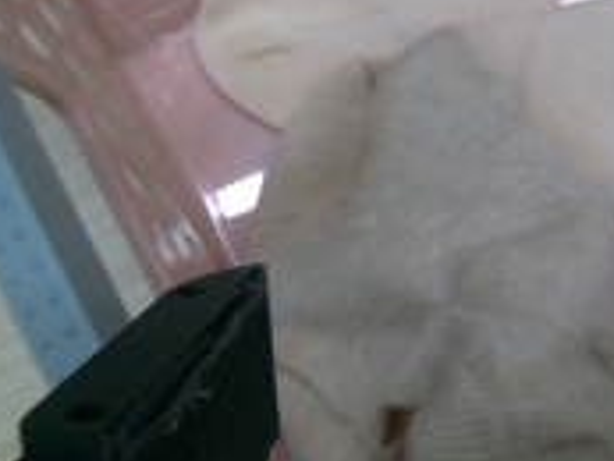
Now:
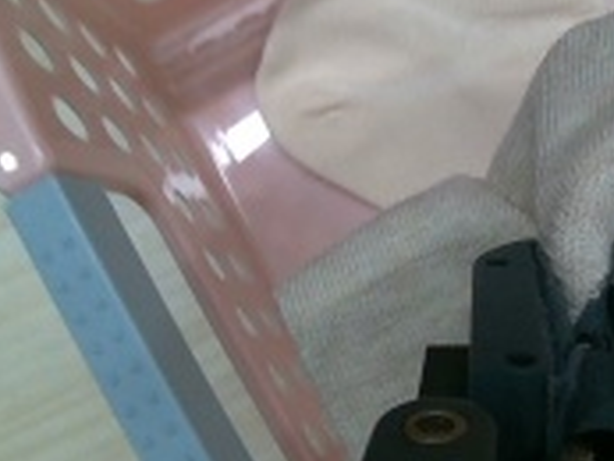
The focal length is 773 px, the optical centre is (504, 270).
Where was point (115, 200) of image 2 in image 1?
[25, 96]
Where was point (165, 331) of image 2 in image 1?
[58, 208]
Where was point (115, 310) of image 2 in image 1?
[2, 177]
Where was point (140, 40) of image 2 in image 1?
out of view
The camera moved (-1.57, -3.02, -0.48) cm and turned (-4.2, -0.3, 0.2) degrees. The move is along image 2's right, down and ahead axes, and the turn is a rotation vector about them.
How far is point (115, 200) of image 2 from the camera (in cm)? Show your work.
Same point in image 1: (25, 96)
Lens distortion: small
Without the rotation = (25, 96) rotated by (4.2, 0.3, -0.2) degrees = (21, 38)
Disparity in y = 38 - 200 = -162 px
Pixels from centre = 38 - 270 = -232 px
Depth = (focal length * move down - pixels from centre * move ahead) / disparity = (773 * (-3.02) - (-232) * (-0.48)) / (-162) = (-2334.46 - 111.36) / (-162) = -2445.82 / (-162) = 15.1 cm
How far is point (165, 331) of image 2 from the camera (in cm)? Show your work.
Same point in image 1: (58, 208)
Lens distortion: small
Without the rotation = (58, 208) rotated by (4.2, 0.3, -0.2) degrees = (59, 152)
Disparity in y = 152 - 331 = -179 px
Pixels from centre = 152 - 270 = -118 px
Depth = (focal length * move down - pixels from centre * move ahead) / disparity = (773 * (-3.02) - (-118) * (-0.48)) / (-179) = (-2334.46 - 56.64) / (-179) = -2391.1 / (-179) = 13.4 cm
